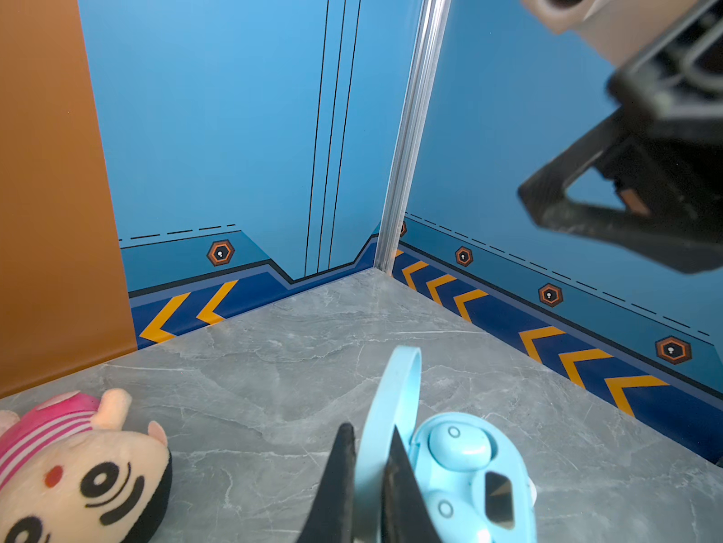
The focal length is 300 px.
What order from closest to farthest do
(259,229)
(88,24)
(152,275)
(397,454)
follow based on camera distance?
1. (397,454)
2. (88,24)
3. (152,275)
4. (259,229)

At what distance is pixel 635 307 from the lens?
1.745 feet

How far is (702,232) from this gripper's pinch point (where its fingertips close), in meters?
0.131

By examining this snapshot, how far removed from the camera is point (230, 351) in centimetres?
48.8

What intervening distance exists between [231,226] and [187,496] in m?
0.357

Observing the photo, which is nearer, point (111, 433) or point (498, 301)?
point (111, 433)

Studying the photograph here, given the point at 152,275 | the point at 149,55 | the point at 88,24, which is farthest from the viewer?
the point at 152,275

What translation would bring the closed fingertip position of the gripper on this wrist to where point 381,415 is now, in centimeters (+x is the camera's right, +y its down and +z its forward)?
(0.4, -1.1, -0.8)

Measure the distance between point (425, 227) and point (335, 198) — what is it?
25.5cm

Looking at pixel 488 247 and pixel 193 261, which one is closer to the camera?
pixel 193 261

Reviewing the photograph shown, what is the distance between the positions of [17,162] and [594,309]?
86.1 cm

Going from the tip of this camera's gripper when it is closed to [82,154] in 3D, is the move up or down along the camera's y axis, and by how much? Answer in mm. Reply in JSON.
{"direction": "up", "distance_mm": 175}

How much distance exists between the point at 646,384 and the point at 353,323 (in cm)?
54.5

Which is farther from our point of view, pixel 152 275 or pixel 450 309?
pixel 450 309

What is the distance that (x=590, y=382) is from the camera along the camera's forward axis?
1.973 feet

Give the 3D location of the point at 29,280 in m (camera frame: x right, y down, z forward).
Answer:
(-0.388, 0.010, 0.363)

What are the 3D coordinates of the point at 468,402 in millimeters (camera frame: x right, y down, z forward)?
(169, 192, 477)

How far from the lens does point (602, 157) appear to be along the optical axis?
0.367 ft

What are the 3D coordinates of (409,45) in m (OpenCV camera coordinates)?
(0.106, -0.463, 0.656)

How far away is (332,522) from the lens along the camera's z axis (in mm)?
60

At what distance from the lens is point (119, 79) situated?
13.95 inches

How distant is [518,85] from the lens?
1.922 feet

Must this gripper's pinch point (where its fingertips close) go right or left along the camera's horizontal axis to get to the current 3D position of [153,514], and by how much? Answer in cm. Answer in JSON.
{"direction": "left", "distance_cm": 17.2}

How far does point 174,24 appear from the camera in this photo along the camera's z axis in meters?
0.369

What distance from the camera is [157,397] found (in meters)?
0.397

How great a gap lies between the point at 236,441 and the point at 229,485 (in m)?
0.048

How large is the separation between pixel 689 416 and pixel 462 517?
0.696m
